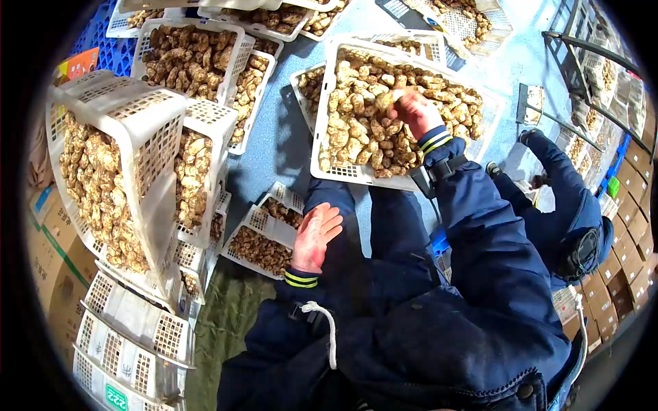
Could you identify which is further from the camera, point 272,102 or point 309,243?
point 272,102

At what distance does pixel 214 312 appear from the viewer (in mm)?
1018

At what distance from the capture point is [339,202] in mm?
664

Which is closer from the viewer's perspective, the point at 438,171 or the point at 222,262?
the point at 438,171

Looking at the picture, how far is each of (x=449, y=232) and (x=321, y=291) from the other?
0.875 ft

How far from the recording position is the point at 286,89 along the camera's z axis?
30.99 inches

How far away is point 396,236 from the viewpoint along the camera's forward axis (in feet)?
1.869

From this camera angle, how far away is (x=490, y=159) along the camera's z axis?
3.507 ft

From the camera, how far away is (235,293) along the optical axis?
124.4cm

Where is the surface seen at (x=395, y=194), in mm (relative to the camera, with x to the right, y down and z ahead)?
(177, -38, 712)

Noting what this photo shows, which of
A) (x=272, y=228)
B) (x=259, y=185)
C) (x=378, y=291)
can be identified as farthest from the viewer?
(x=259, y=185)

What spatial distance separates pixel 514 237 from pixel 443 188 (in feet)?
0.535

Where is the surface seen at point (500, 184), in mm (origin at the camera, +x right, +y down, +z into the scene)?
(924, -123, 997)

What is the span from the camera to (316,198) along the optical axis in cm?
67.2

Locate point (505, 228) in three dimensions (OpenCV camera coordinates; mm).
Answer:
(265, 37, 271)

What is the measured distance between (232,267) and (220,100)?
1.314 m

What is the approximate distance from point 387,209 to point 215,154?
526 millimetres

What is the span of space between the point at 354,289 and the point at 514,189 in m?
1.125

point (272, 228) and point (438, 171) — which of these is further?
point (272, 228)

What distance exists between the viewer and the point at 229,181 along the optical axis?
1090 millimetres

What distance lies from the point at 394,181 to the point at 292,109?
599 mm

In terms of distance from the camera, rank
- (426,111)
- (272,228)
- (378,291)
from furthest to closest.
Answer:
(272,228) → (378,291) → (426,111)

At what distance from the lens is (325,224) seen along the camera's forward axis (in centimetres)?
44.4
